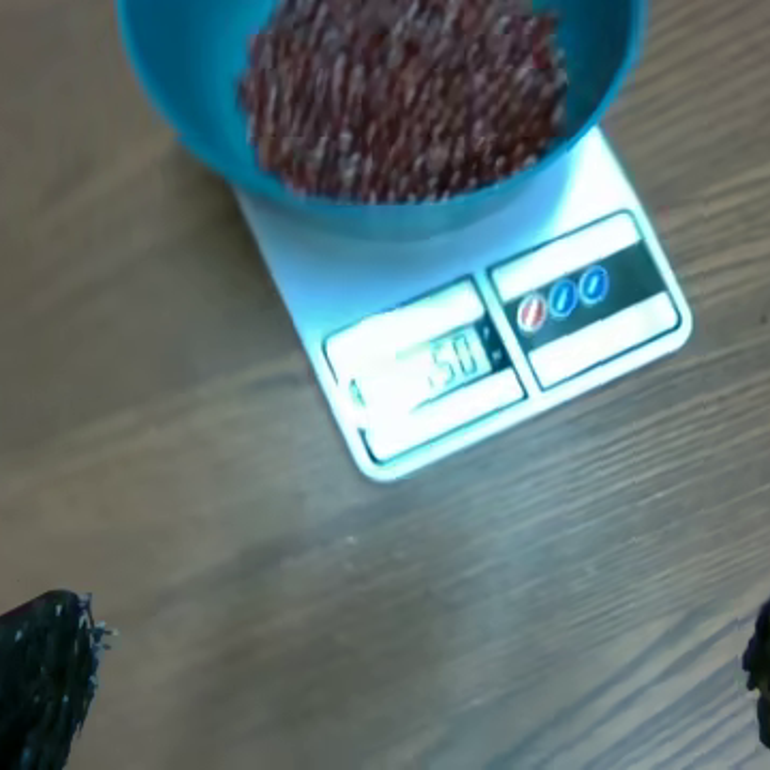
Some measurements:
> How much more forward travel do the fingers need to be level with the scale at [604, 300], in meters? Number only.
0.204
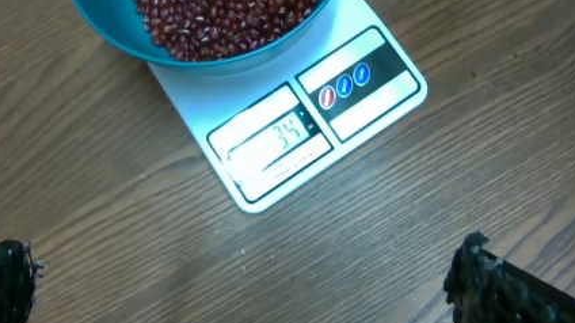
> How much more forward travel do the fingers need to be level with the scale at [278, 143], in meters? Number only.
0.186
